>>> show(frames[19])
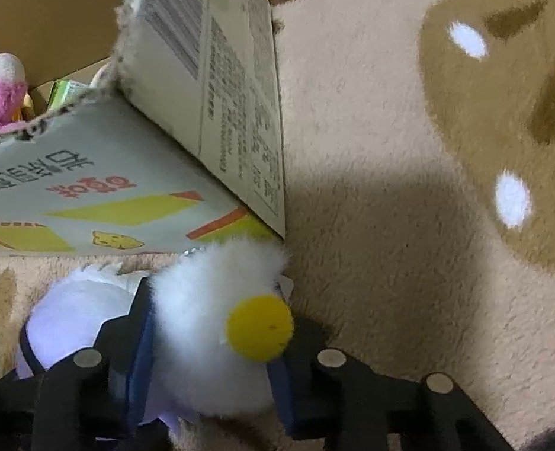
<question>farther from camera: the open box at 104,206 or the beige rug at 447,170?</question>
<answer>beige rug</answer>
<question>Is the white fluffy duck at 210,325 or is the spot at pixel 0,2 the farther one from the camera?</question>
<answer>spot at pixel 0,2</answer>
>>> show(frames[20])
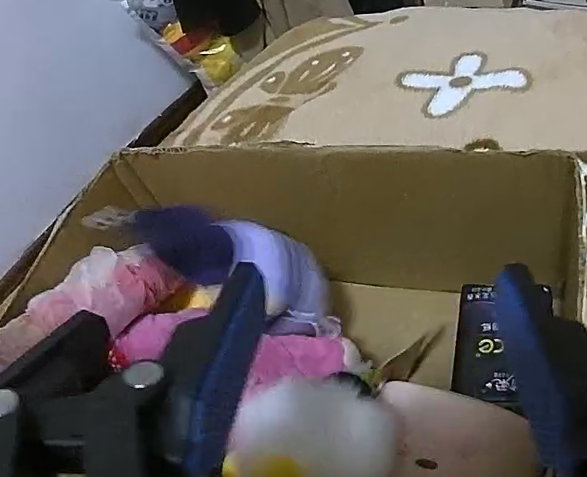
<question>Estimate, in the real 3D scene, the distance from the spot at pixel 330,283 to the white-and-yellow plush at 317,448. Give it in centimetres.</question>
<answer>17.0</answer>
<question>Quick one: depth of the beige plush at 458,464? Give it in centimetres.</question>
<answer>16.0</answer>
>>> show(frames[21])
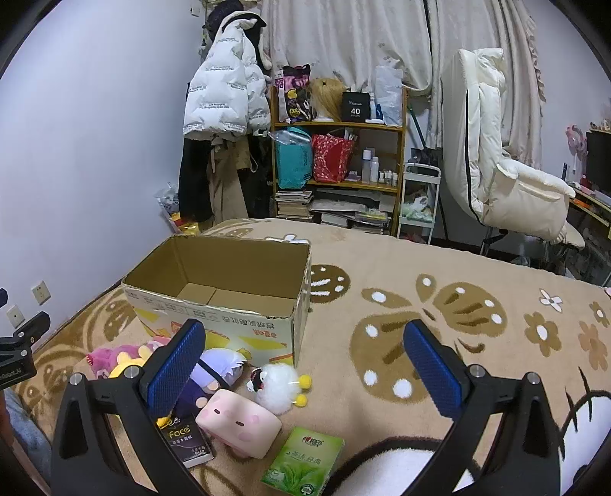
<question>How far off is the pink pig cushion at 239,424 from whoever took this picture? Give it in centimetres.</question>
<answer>16.8</answer>
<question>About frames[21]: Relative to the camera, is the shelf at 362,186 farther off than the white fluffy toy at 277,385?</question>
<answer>Yes.</answer>
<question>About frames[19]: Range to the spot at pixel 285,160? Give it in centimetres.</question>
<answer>15.6</answer>
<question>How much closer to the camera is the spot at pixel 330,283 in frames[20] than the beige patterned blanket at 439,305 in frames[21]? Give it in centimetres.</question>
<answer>5.6</answer>
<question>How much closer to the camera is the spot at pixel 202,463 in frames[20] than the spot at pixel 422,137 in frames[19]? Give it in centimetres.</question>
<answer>6.2</answer>
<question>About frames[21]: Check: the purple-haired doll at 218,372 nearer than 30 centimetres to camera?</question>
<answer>Yes.</answer>
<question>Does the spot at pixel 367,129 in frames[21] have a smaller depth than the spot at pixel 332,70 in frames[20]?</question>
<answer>No.</answer>
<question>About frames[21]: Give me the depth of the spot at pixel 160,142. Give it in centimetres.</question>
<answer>105.1</answer>
